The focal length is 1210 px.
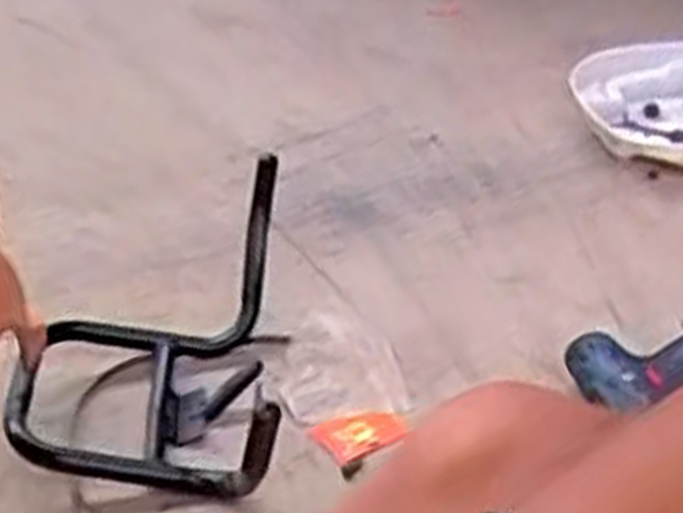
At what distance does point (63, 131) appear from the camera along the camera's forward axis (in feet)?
5.013

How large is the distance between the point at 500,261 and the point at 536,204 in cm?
14.1

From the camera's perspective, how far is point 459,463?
398 millimetres

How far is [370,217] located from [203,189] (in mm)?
215

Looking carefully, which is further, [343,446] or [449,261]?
[449,261]

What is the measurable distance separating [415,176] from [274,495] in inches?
21.64

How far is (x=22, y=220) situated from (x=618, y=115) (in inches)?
28.11

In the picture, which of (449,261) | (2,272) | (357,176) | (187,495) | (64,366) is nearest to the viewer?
(2,272)

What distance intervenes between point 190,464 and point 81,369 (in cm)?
17.2

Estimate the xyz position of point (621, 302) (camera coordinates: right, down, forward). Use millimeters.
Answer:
(272, 45, 1169)

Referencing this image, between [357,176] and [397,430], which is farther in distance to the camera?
[357,176]

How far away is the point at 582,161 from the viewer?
1.422 meters

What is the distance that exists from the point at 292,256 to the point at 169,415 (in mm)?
280

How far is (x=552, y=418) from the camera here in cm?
39.0

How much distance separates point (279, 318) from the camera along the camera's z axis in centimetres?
114.3

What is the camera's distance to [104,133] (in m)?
1.539

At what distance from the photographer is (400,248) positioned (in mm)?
1268

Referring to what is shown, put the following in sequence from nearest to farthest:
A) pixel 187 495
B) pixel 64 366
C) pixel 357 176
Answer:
pixel 187 495 < pixel 64 366 < pixel 357 176

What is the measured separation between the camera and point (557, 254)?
1.236m

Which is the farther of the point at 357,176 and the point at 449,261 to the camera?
the point at 357,176

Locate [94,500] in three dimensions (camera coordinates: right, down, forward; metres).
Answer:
(-0.191, 0.189, 0.948)

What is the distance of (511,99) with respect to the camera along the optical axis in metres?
1.612

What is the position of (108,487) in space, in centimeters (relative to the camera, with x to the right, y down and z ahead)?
(-18.1, 18.0, 95.4)
